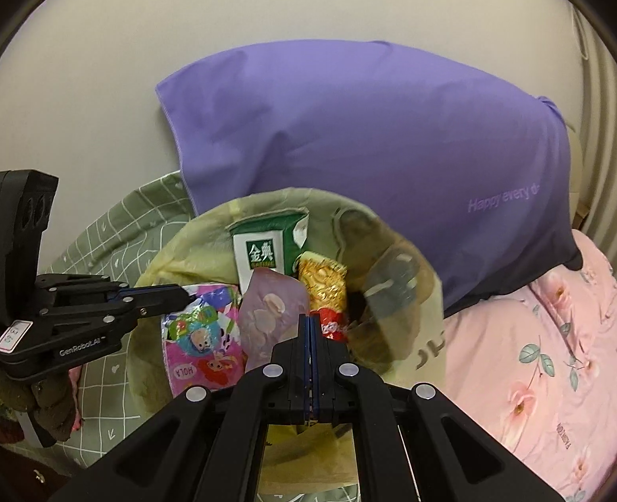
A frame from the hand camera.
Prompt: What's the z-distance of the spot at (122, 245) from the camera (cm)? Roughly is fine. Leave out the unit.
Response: 35

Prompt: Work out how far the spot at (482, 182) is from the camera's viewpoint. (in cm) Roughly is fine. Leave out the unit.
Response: 35

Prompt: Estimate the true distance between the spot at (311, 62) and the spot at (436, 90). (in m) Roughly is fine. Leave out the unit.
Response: 0.19

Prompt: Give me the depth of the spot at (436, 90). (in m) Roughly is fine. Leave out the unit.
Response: 0.28

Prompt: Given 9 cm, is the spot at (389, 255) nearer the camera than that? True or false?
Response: false

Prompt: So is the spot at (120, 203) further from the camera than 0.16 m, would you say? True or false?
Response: true

